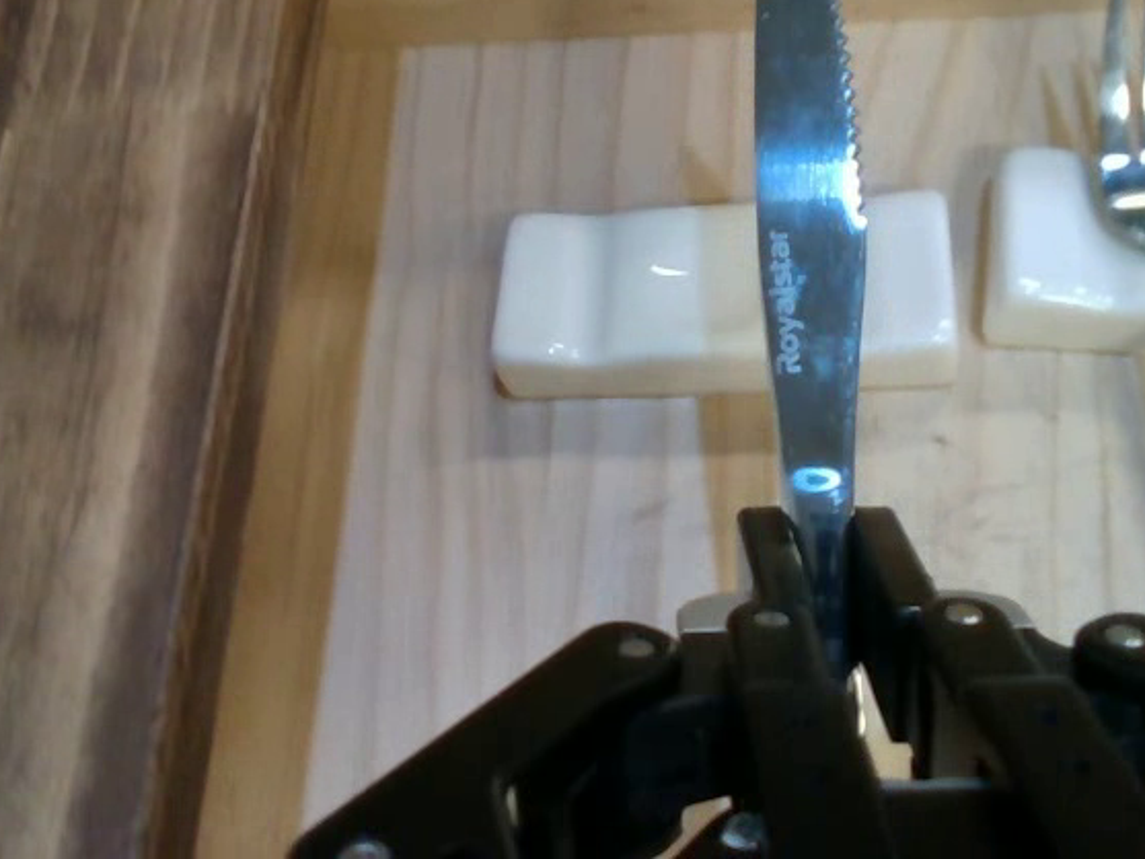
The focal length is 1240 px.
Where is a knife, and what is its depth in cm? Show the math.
Position in the image: (813, 266)
Endpoints: (758, 269), (863, 265)
Apparent span = √((863 − 758)² + (269 − 265)²) = 105 px
True span ≈ 1.5 cm
Depth = focal length × true span / apparent span = 1240 × 1.5 / 105 = 17.7 cm
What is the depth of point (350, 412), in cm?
31.2
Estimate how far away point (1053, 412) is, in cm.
27.7
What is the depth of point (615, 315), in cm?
28.5
